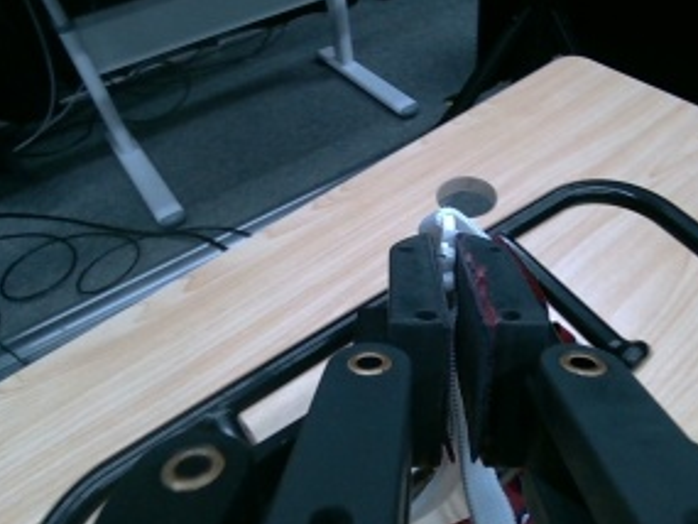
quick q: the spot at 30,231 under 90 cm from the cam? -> no
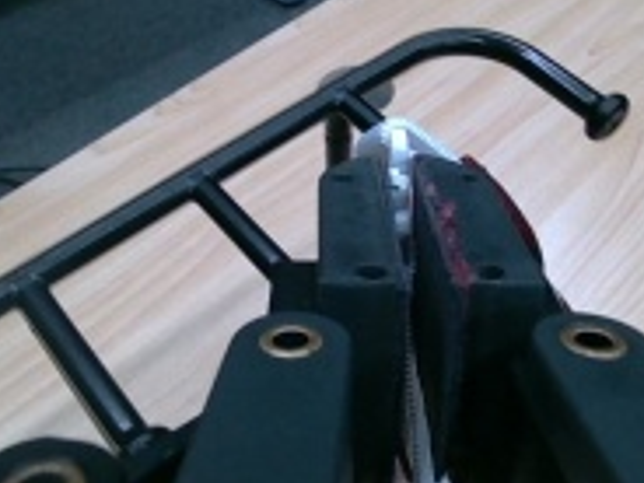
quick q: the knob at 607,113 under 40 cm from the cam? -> yes
